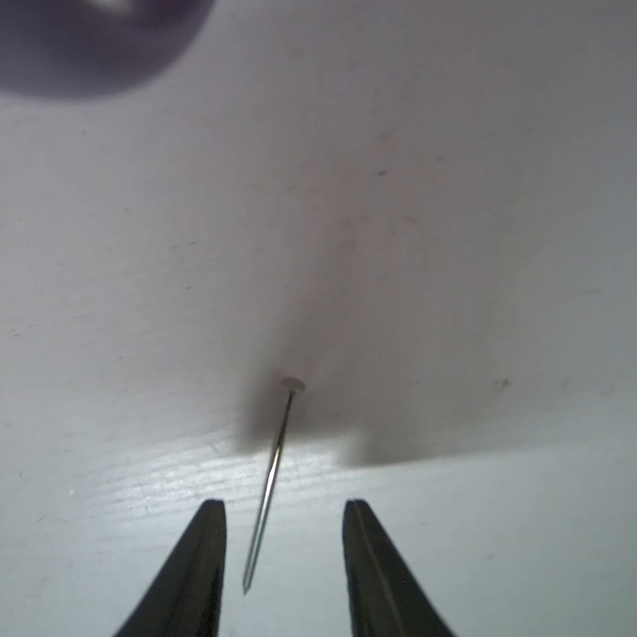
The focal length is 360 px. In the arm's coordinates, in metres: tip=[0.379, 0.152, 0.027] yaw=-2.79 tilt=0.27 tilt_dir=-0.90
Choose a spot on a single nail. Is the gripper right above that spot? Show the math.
Single nail: pixel (274, 470)
Going straight down, the gripper lands at: (288, 475)
Gap right in the image: about -0.005 m
Gap up in the image: about 0.002 m
Image right, in the arm's axes = (cos(yaw), sin(yaw)) = (cos(-2.79), sin(-2.79)) = (-0.939, -0.344)
Image up, in the arm's axes = (-sin(yaw), cos(yaw)) = (0.344, -0.939)
Move = gap right * image right + gap up * image up = -0.005 * (-0.939, -0.344) + 0.002 * (0.344, -0.939) = (0.005, 0.000) m
Target = tip + move = (0.379, 0.152) + (0.005, 0.000) = (0.384, 0.152) m
Distance to move = sqrt(0.005^2 + 0.000^2) = 0.005 m
Lined up (within 0.02 m)? 0.005 < 0.02, so yes
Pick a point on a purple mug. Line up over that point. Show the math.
Purple mug: pixel (19, 45)
Going straight down, the gripper lands at: (288, 475)
Gap right in the image: about -0.068 m
Gap up in the image: about 0.111 m
Image right, in the arm's axes = (cos(yaw), sin(yaw)) = (cos(-2.79), sin(-2.79)) = (-0.939, -0.344)
Image up, in the arm's axes = (-sin(yaw), cos(yaw)) = (0.344, -0.939)
Move = gap right * image right + gap up * image up = -0.068 * (-0.939, -0.344) + 0.111 * (0.344, -0.939) = (0.102, -0.081) m
Target = tip + move = (0.379, 0.152) + (0.102, -0.081) = (0.481, 0.071) m
Distance to move = sqrt(0.102^2 + (-0.081)^2) = 0.130 m
Lined up already (within 0.02 m)? 0.130 >= 0.02, so no
